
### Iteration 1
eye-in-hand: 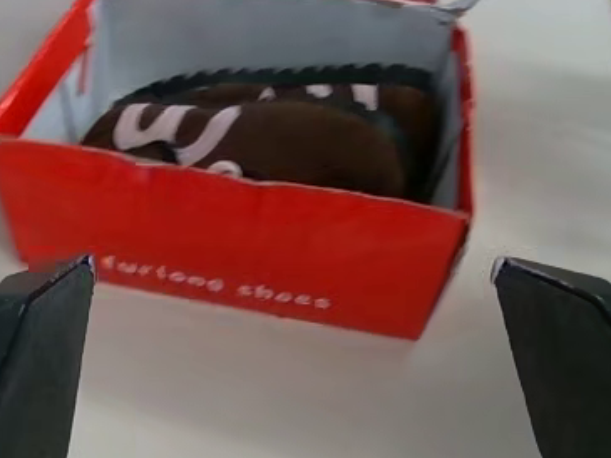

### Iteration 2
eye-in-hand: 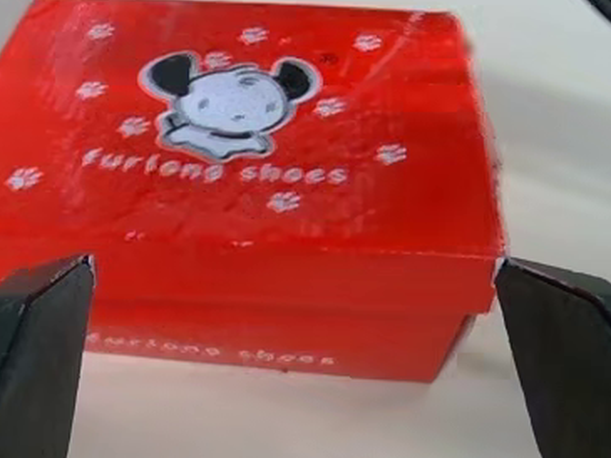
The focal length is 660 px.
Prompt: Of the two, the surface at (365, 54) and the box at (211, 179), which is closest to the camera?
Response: the box at (211, 179)

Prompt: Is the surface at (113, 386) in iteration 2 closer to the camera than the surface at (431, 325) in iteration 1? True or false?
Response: true

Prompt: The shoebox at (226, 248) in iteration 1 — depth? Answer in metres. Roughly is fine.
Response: around 0.25 metres

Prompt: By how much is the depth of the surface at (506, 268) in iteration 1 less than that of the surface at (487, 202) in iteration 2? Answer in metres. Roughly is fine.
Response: 0.12 metres

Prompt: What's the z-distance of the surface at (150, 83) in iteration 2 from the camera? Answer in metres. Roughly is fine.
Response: around 0.26 metres

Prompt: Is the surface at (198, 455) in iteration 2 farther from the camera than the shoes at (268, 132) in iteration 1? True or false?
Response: false

